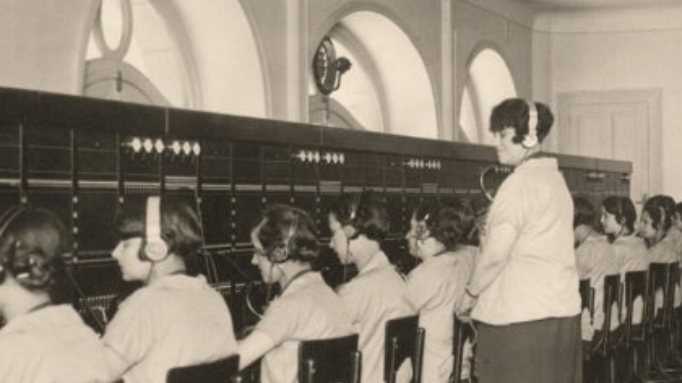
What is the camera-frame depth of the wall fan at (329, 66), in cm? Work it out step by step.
Edges: (325, 36), (327, 96)
Actual size across the line of sight: about 38.5 cm
Apparent size = sqrt((327 - 325)^2 + (96 - 36)^2) = 60 px
Focal length: about 1200 px
Depth = focal length * actual size / apparent size = 1200 * 38.5 / 60 = 770.0 cm
